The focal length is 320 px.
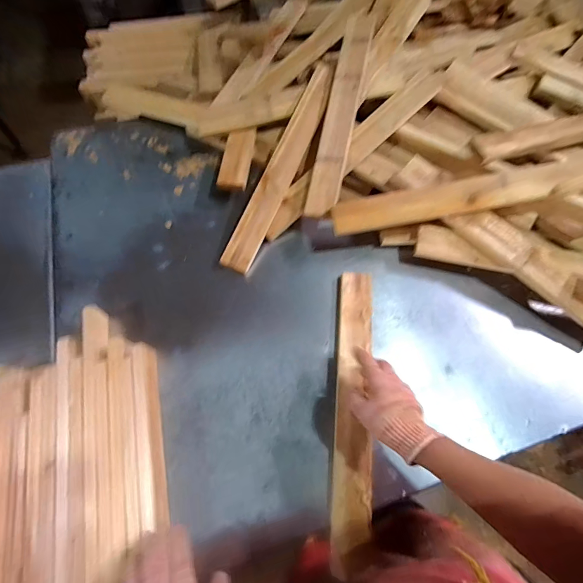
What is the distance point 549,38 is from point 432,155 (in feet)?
2.37

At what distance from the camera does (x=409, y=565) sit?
47.0 centimetres

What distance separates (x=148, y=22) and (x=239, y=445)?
1505mm

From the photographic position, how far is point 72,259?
0.69 metres

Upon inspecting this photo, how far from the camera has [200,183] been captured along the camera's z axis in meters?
0.78

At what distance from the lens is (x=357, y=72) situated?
2.380ft

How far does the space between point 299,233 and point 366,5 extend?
66.6cm

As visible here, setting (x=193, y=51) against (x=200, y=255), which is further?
(x=193, y=51)

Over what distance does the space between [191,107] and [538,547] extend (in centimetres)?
100.6

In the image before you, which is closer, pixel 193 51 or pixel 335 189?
pixel 335 189

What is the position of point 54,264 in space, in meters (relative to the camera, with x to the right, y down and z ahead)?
(-0.502, -0.058, 0.687)

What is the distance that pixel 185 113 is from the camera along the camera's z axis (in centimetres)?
82.8

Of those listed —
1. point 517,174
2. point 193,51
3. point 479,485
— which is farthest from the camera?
point 193,51

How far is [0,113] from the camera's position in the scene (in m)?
1.83

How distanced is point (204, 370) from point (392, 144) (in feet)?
2.12

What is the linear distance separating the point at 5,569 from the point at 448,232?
2.898 ft

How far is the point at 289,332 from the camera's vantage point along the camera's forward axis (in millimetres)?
642

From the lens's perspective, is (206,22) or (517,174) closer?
(517,174)

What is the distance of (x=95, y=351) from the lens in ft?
1.81

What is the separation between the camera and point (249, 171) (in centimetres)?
76.0

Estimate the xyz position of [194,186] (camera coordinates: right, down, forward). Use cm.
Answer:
(-23.3, -25.3, 77.8)

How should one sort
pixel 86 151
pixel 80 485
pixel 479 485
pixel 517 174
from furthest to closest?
pixel 86 151 > pixel 517 174 > pixel 80 485 > pixel 479 485

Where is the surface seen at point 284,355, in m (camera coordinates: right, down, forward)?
(-0.014, 0.122, 0.623)
